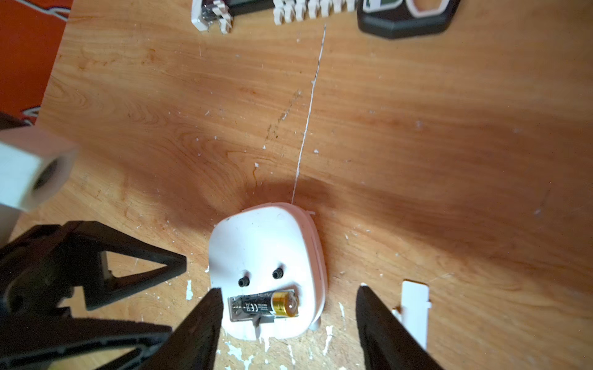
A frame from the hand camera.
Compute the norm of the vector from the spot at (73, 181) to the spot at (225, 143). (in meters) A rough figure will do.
roughly 0.31 m

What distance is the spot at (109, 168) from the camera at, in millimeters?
Somewhere near 309 mm.

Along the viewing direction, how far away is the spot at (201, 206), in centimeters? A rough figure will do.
About 24 cm from the camera.

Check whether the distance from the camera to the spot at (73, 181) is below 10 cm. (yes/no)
no

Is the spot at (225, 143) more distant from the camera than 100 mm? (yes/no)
yes

